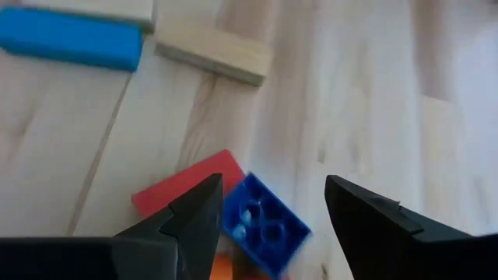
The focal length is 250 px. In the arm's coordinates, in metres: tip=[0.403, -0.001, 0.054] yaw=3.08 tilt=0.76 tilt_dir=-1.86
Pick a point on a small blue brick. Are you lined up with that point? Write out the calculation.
Small blue brick: at (264, 224)
Spot straight below the gripper: (260, 196)
Error right in the image ≈ 0.003 m
Error up in the image ≈ -0.014 m
Image right, in the arm's axes = (cos(yaw), sin(yaw)) = (cos(3.08), sin(3.08)) = (-0.998, 0.062)
Image up, in the arm's axes = (-sin(yaw), cos(yaw)) = (-0.062, -0.998)
Move = error right · image right + error up · image up = 0.003 · (-0.998, 0.062) + (-0.014) · (-0.062, -0.998) = (-0.002, 0.014) m
Target = tip + move = (0.403, -0.001) + (-0.002, 0.014) = (0.401, 0.013) m
Distance to move = √((-0.002)² + 0.014²) = 0.014 m
Lined up (within 0.02 m)? 0.014 < 0.02, so yes
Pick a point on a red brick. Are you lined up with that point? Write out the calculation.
Red brick: at (179, 184)
Spot straight below the gripper: (260, 196)
Error right in the image ≈ -0.043 m
Error up in the image ≈ 0.005 m
Image right, in the arm's axes = (cos(yaw), sin(yaw)) = (cos(3.08), sin(3.08)) = (-0.998, 0.062)
Image up, in the arm's axes = (-sin(yaw), cos(yaw)) = (-0.062, -0.998)
Move = error right · image right + error up · image up = -0.043 · (-0.998, 0.062) + 0.005 · (-0.062, -0.998) = (0.043, -0.008) m
Target = tip + move = (0.403, -0.001) + (0.043, -0.008) = (0.446, -0.009) m
Distance to move = √(0.043² + (-0.008)²) = 0.044 m
Lined up (within 0.02 m)? 0.044 ≥ 0.02, so no
